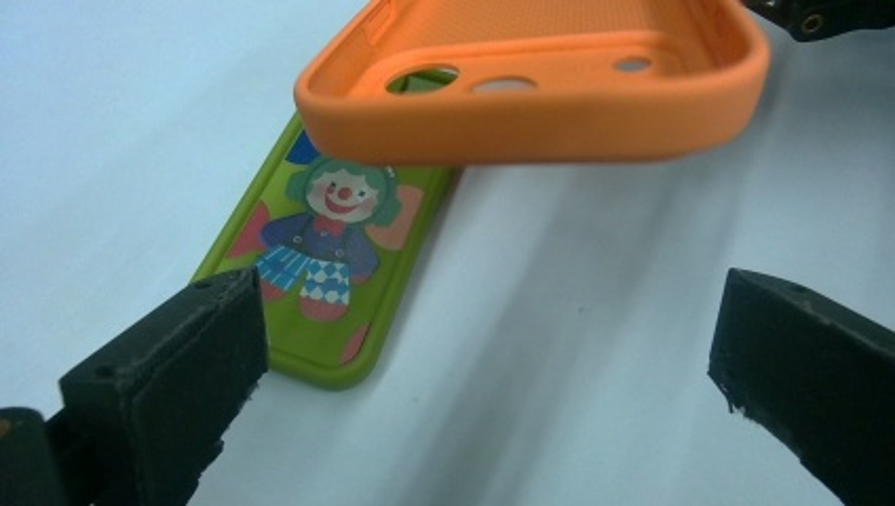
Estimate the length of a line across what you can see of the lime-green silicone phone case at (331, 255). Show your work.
Real size ≈ 7.5 cm
Opposite edges: (233, 215), (405, 286)
Size in the image = √((405 - 233)² + (286 - 215)²) = 186 px
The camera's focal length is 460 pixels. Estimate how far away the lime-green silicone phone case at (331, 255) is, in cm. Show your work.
Distance = focal length · real size / size in the image = 460 · 7.5 / 186 = 18.5 cm
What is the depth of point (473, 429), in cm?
16.3
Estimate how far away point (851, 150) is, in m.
0.22
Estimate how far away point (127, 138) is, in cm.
21.4
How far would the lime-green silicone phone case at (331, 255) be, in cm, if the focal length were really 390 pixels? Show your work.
Distance = focal length · real size / size in the image = 390 · 7.5 / 186 = 15.7 cm
